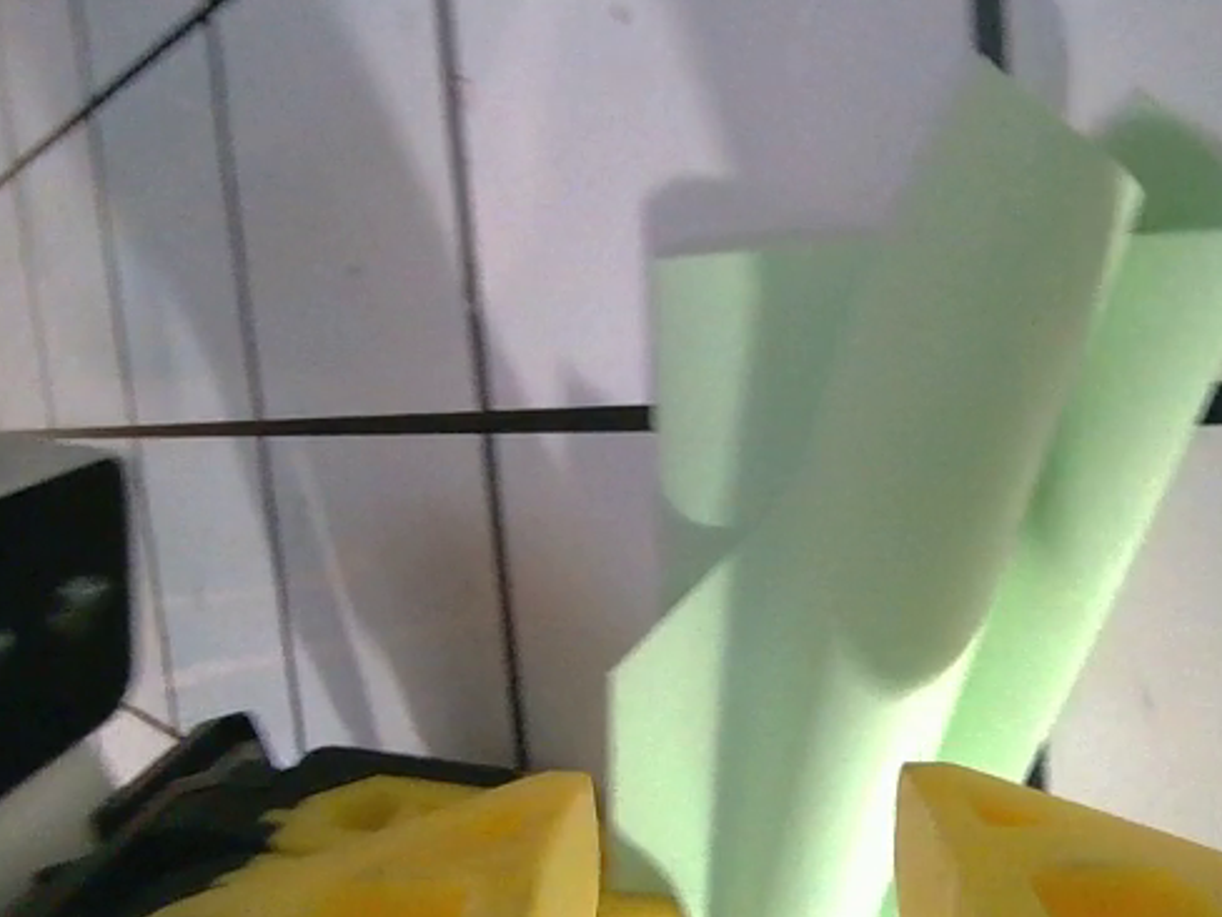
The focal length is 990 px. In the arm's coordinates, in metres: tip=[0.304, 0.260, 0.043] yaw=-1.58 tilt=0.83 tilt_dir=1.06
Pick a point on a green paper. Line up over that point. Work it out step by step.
Green paper: at (1208, 239)
Spot straight below the gripper: (912, 735)
Error right in the picture ≈ 0.030 m
Error up in the picture ≈ 0.053 m
Picture right, in the arm's axes = (cos(yaw), sin(yaw)) = (cos(-1.58), sin(-1.58)) = (-0.009, -1.000)
Picture up, in the arm's axes = (-sin(yaw), cos(yaw)) = (1.000, -0.009)
Move = error right · picture right + error up · picture up = 0.030 · (-0.009, -1.000) + 0.053 · (1.000, -0.009) = (0.053, -0.030) m
Goal = tip + move = (0.304, 0.260) + (0.053, -0.030) = (0.357, 0.230) m
Length of the move = √(0.053² + (-0.030)²) = 0.061 m
Lined up before moving (within 0.02 m)? 0.061 ≥ 0.02, so no
